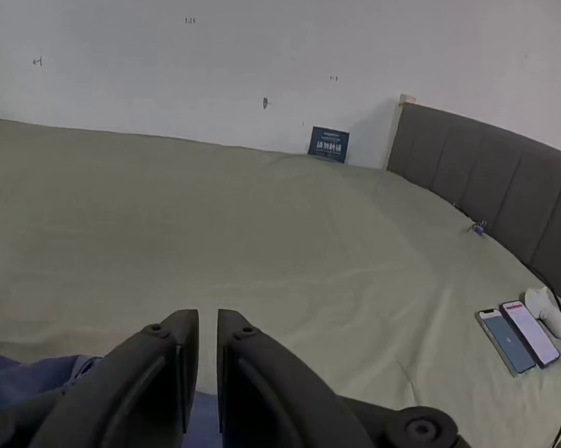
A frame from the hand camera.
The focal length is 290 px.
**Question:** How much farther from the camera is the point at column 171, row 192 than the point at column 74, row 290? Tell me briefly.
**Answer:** 29.6 centimetres, approximately.

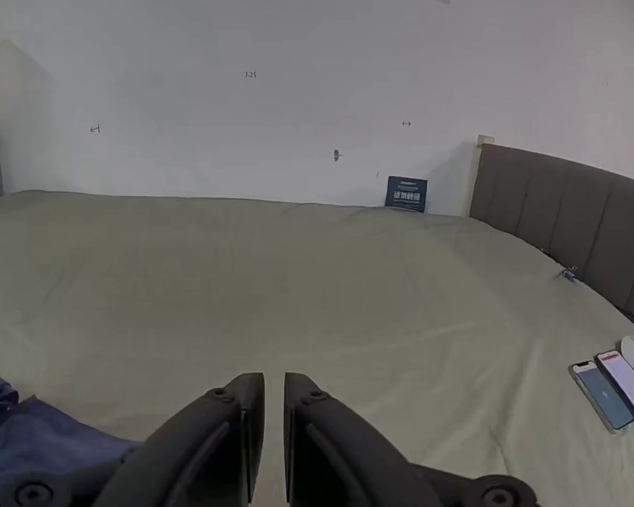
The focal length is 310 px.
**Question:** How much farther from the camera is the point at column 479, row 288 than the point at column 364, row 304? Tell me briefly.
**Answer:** 8.0 centimetres, approximately.

